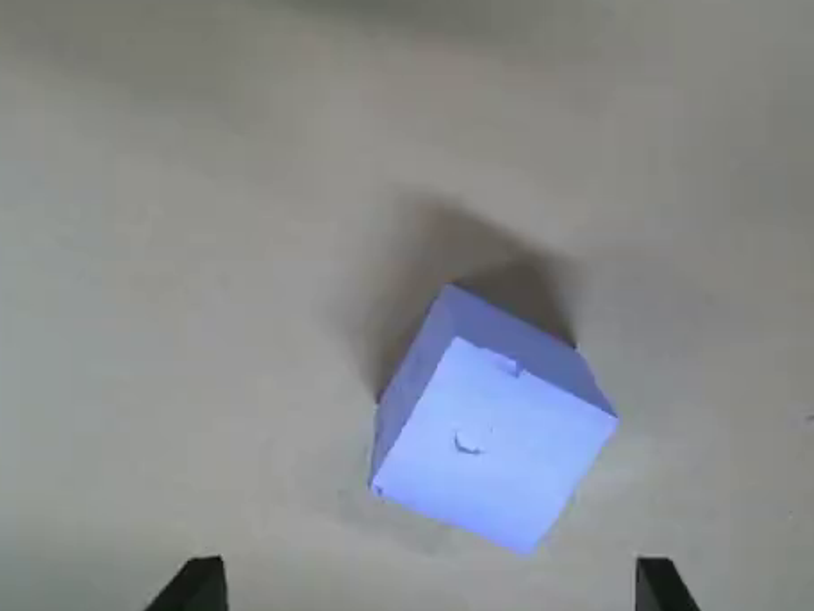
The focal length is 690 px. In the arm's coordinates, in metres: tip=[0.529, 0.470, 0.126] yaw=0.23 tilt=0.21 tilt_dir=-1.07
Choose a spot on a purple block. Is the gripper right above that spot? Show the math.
Purple block: at (495, 415)
Spot straight below the gripper: (436, 434)
Gap right in the picture ≈ 0.018 m
Gap up in the picture ≈ 0.005 m
Picture right, in the arm's axes = (cos(yaw), sin(yaw)) = (cos(0.23), sin(0.23)) = (0.974, 0.228)
Picture up, in the arm's axes = (-sin(yaw), cos(yaw)) = (-0.228, 0.974)
Move = gap right · picture right + gap up · picture up = 0.018 · (0.974, 0.228) + 0.005 · (-0.228, 0.974) = (0.016, 0.009) m
Target = tip + move = (0.529, 0.470) + (0.016, 0.009) = (0.545, 0.479) m
Distance to move = √(0.016² + 0.009²) = 0.018 m
Lined up (within 0.02 m)? 0.018 < 0.02, so yes
